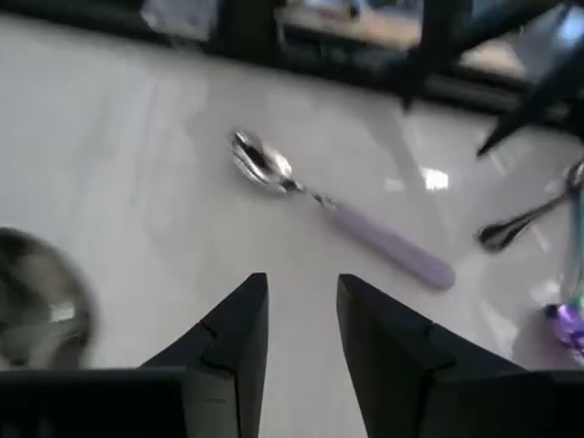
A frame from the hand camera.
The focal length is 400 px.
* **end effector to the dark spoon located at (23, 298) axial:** 40 millimeters
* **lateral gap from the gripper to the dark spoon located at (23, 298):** left 108 millimeters
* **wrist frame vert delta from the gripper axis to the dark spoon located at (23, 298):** down 27 millimeters
